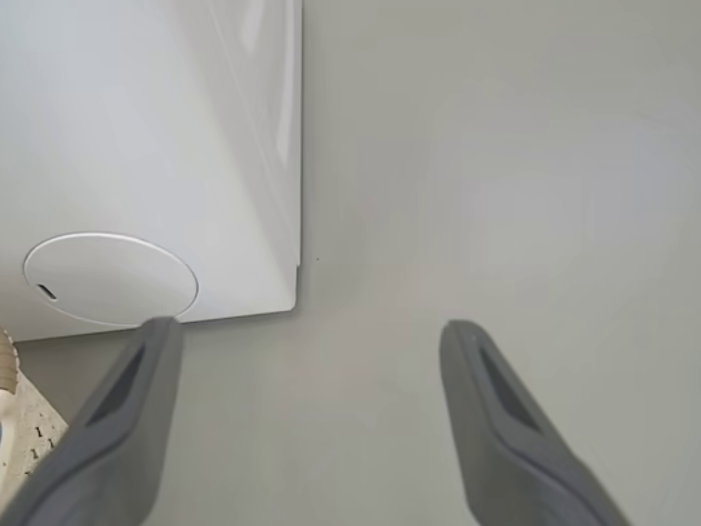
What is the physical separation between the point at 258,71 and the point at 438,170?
185 millimetres

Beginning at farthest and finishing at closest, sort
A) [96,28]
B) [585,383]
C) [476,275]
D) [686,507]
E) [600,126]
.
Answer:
[600,126] > [476,275] > [585,383] > [686,507] > [96,28]

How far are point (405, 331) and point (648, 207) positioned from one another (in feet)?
0.65

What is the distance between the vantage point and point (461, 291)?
0.47m

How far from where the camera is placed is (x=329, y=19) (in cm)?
69.2

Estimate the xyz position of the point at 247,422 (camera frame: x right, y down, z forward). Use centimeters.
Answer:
(-7.0, 10.8, 43.4)

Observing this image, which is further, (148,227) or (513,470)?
(148,227)

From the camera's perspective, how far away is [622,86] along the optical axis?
1.841 feet

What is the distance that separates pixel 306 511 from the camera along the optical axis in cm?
39.3

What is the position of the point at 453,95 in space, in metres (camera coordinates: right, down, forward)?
(0.089, -0.148, 0.590)

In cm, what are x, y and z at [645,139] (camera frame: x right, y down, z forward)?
(22.5, -9.5, 52.4)

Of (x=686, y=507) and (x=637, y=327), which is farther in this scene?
(x=637, y=327)

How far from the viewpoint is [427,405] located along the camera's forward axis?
42.3 centimetres

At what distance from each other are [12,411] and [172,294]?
0.14 meters

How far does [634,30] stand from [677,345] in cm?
31.6

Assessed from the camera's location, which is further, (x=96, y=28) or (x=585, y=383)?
(x=585, y=383)

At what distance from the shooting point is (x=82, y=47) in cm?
27.3

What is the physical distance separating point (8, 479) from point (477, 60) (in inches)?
20.11

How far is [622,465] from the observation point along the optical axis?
0.38 meters

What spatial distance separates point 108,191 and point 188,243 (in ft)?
0.19

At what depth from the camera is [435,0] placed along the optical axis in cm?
67.9

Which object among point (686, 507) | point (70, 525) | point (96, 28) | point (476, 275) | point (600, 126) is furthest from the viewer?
point (600, 126)

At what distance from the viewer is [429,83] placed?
60.7 centimetres
